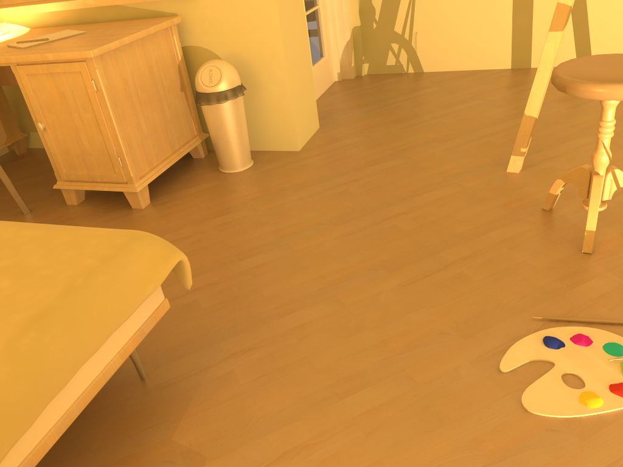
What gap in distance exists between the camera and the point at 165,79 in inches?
103

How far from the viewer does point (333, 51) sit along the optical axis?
3.80 meters

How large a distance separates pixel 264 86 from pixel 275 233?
3.11ft

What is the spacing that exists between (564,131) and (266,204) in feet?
4.89

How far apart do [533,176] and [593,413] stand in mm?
1253

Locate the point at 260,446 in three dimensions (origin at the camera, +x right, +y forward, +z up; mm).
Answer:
(-121, 1284, -508)

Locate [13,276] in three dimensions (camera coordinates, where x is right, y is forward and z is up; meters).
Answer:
(-0.71, 1.28, -0.10)

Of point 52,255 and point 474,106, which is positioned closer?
point 52,255

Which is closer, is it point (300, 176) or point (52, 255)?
point (52, 255)

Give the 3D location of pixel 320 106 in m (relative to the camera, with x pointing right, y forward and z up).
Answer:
(0.06, 3.44, 0.81)

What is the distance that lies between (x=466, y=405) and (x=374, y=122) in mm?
2046

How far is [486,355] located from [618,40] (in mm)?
2798

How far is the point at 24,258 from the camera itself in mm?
1346

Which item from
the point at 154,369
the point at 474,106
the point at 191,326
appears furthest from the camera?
the point at 474,106

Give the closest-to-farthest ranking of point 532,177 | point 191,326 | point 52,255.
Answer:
point 52,255 → point 191,326 → point 532,177

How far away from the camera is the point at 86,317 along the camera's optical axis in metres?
1.17

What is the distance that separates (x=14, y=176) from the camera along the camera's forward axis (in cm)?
308

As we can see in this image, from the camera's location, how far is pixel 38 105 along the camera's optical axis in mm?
2357

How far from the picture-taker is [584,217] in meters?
1.94

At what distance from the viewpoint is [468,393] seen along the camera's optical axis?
134 cm

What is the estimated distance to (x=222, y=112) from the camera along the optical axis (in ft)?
8.36

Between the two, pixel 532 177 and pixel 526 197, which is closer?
pixel 526 197

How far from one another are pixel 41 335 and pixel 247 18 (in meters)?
1.93
